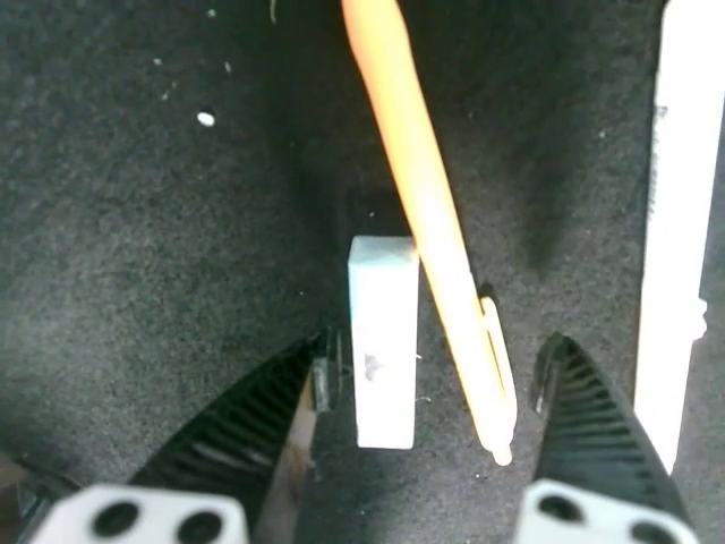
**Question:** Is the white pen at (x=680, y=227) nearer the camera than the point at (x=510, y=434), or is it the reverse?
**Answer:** The white pen at (x=680, y=227).

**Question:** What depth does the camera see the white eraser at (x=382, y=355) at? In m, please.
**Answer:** 0.154 m.

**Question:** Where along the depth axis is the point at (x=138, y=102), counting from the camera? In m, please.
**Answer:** 0.136 m.

